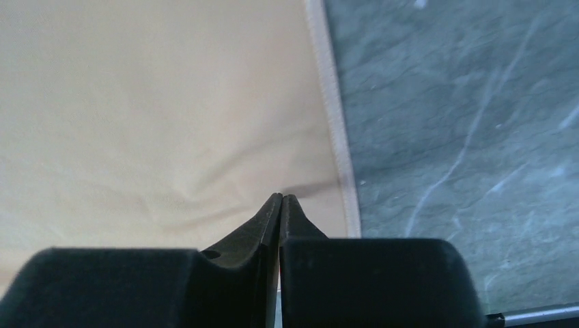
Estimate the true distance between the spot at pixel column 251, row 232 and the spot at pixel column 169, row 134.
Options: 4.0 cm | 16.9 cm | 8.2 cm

8.2 cm

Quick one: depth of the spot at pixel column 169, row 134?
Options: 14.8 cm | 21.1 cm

14.8 cm

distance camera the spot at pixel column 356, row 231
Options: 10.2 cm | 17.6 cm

17.6 cm

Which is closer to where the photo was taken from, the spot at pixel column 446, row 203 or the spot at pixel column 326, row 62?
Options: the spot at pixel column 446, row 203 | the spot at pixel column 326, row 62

the spot at pixel column 326, row 62

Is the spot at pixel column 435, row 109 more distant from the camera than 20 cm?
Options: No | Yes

No

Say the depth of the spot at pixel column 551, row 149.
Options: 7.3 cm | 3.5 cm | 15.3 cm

15.3 cm

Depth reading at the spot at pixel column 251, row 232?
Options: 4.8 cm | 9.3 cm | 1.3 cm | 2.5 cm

9.3 cm

